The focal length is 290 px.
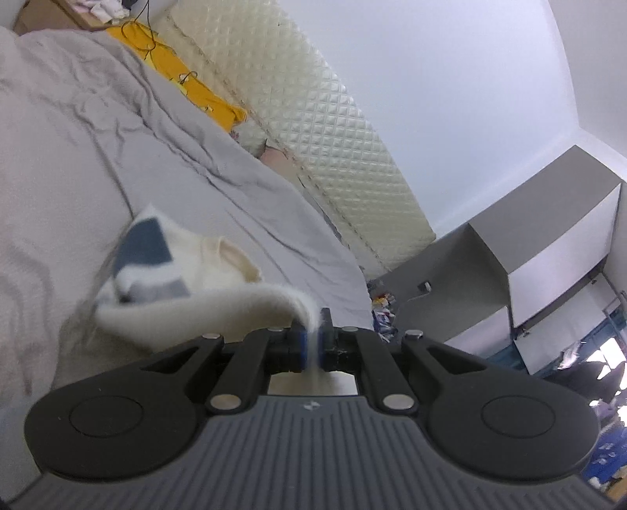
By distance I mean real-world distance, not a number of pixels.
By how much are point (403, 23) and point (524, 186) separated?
1.31m

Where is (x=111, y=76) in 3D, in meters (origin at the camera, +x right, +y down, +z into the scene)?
(-0.545, -0.456, 0.547)

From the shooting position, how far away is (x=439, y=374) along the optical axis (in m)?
0.07

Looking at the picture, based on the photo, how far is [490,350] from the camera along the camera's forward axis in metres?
2.02

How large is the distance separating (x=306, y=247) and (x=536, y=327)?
2.24 meters

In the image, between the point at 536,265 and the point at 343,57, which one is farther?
the point at 536,265

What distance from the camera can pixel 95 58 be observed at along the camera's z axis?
49.4 cm

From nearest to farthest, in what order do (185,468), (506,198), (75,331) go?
(185,468), (75,331), (506,198)

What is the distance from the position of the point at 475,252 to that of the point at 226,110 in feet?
5.89

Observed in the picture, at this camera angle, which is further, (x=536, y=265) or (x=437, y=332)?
(x=437, y=332)

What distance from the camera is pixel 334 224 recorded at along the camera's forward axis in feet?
5.12

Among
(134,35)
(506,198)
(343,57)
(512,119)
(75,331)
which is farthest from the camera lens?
(506,198)

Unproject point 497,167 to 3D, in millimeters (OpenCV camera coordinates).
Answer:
(1165, -496, 1550)

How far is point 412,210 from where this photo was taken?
1.62 meters

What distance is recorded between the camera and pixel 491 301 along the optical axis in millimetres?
1666

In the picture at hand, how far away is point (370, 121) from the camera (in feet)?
4.28

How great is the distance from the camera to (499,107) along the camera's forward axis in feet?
4.26

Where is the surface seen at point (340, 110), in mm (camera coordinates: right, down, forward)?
(122, -613, 1225)

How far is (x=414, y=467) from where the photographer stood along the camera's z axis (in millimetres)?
39

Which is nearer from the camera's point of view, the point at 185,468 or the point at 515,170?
the point at 185,468

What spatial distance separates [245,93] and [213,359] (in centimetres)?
124.8

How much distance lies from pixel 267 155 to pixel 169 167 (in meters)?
0.57

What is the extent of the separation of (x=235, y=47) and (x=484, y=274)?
198.3 centimetres
